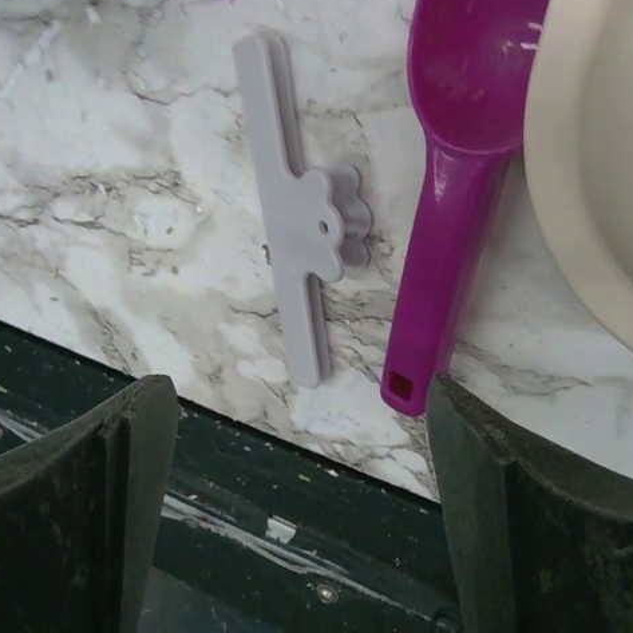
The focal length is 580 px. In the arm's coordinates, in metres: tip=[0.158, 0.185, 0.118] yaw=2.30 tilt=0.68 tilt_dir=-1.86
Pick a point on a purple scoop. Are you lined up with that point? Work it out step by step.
Purple scoop: pixel (477, 27)
Where the gripper would land if it went straight down: (389, 305)
Error right in the picture: about 0.025 m
Error up in the picture: about 0.094 m
Picture right, in the arm's axes = (cos(yaw), sin(yaw)) = (cos(2.30), sin(2.30)) = (-0.666, 0.746)
Picture up, in the arm's axes = (-sin(yaw), cos(yaw)) = (-0.746, -0.666)
Move = error right * picture right + error up * picture up = 0.025 * (-0.666, 0.746) + 0.094 * (-0.746, -0.666) = (-0.087, -0.044) m
New position = tip + move = (0.158, 0.185) + (-0.087, -0.044) = (0.071, 0.141) m
Distance to move = sqrt((-0.087)^2 + (-0.044)^2) = 0.097 m
Lined up (within 0.02 m)? 0.097 >= 0.02, so no
